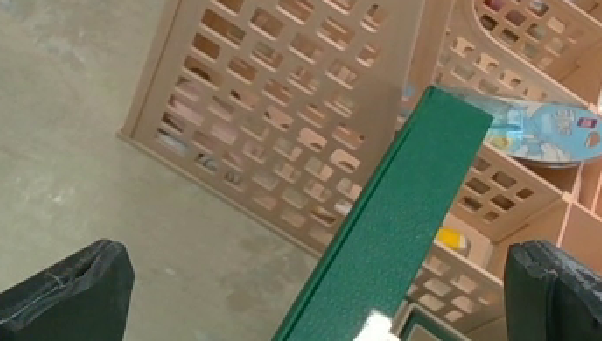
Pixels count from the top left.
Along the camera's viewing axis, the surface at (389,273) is 9.7 inches out.
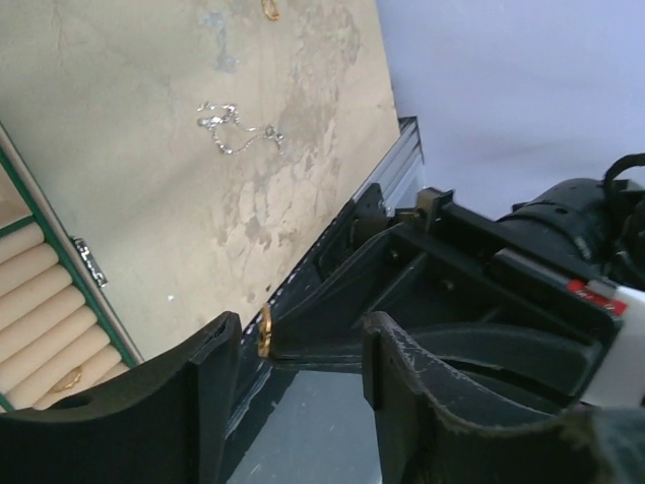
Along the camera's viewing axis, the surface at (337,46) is 23.1 inches out.
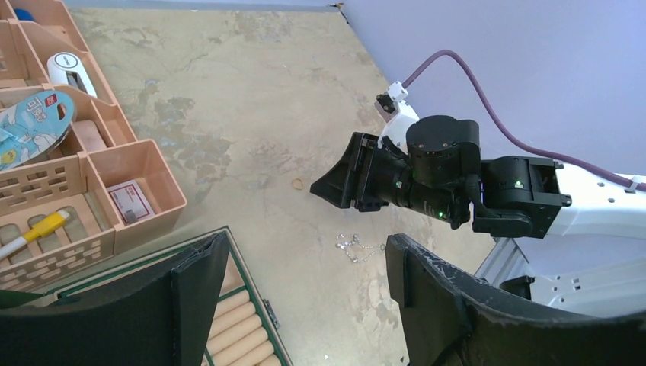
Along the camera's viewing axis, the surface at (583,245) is 27.6 inches out.
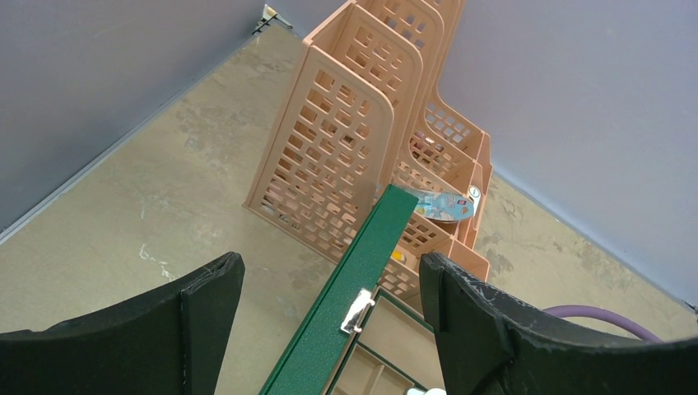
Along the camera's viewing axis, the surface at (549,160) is 26.9 inches out.
